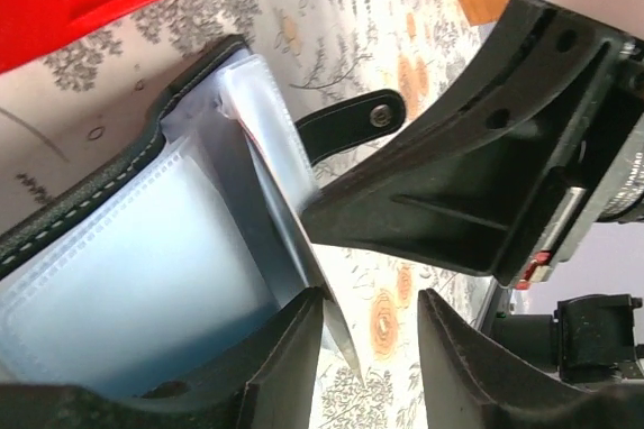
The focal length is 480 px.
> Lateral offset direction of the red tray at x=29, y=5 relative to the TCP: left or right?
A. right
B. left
B.
